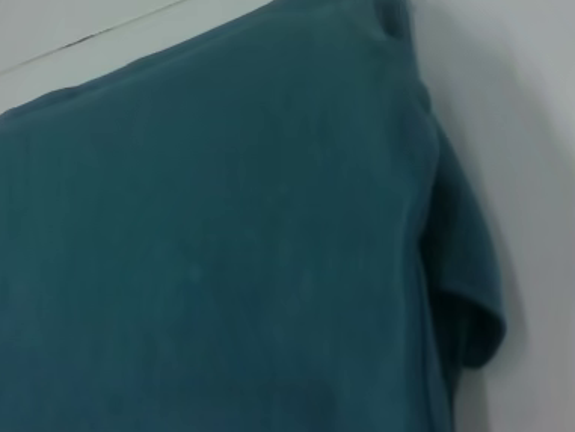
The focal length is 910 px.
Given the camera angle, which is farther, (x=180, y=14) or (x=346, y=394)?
(x=180, y=14)

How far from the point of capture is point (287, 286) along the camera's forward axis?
10.85 inches

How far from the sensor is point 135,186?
0.33 meters

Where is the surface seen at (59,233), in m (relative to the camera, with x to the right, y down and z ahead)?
(-0.086, 0.007, 0.343)

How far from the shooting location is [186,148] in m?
0.32

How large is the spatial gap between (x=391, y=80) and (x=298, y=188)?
0.04 metres

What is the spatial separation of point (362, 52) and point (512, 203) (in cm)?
6.6

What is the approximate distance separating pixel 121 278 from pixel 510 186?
133 mm

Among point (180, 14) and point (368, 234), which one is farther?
point (180, 14)

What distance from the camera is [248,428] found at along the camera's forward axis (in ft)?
0.87

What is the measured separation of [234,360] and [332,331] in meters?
0.04

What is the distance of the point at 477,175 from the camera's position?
0.926ft

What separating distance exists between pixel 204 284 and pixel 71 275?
6.2cm

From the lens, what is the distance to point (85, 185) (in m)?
0.34

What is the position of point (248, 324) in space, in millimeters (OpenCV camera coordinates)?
(-12, 33, 279)

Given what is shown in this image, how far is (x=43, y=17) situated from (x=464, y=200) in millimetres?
274

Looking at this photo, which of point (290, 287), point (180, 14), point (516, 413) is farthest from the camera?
point (180, 14)

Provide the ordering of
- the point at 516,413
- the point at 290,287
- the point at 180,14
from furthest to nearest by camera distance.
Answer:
1. the point at 180,14
2. the point at 290,287
3. the point at 516,413

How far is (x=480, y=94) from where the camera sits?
29.8 cm

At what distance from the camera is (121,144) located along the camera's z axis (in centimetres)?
33.9

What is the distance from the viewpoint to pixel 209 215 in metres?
0.30

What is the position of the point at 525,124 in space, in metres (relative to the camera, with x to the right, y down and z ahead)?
(0.072, -0.028, 0.284)

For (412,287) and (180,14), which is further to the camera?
(180,14)
